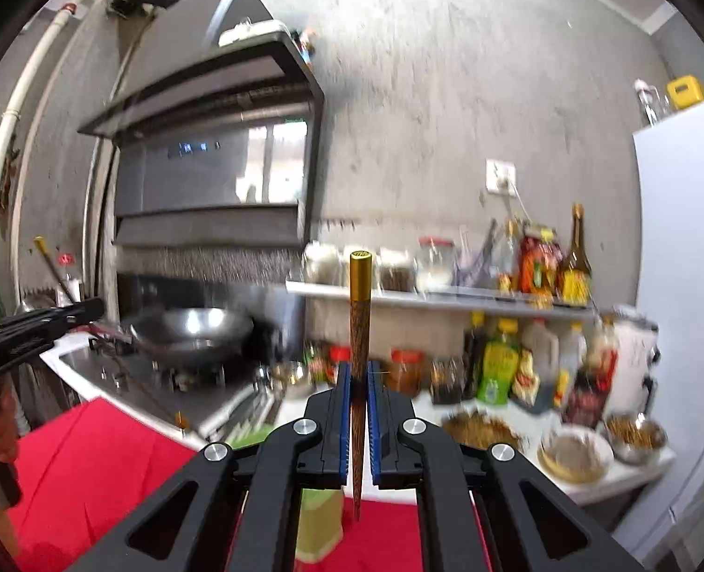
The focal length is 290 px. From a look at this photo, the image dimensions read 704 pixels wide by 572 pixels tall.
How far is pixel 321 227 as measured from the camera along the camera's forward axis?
788 millimetres

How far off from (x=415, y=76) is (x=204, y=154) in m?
0.692

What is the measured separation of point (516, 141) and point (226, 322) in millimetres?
1004

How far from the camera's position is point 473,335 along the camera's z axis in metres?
0.699

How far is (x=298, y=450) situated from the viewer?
2.67 inches

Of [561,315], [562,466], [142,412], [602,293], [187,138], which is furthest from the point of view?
[187,138]

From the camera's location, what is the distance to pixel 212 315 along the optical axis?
2.715 ft

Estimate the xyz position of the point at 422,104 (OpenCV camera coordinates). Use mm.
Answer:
(199, -522, 690)

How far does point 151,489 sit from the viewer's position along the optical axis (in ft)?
0.952

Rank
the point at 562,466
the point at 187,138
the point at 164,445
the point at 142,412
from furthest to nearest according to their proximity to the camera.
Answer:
the point at 187,138 → the point at 142,412 → the point at 164,445 → the point at 562,466

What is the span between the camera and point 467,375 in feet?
2.280

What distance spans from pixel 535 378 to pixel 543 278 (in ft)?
0.848

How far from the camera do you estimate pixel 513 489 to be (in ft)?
0.155

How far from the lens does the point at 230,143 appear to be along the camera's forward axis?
74.2cm

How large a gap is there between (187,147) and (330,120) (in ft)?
1.591

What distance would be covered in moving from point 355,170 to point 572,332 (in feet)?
2.459

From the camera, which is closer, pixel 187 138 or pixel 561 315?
pixel 561 315

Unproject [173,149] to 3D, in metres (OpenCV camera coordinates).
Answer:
(-0.620, -0.481, 0.781)

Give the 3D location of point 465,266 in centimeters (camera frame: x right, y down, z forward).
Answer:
(26.8, -4.8, 64.4)

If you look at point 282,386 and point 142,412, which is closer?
point 142,412

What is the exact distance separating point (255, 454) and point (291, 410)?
0.627m

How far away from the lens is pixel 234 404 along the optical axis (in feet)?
2.019

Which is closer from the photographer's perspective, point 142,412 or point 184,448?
point 184,448
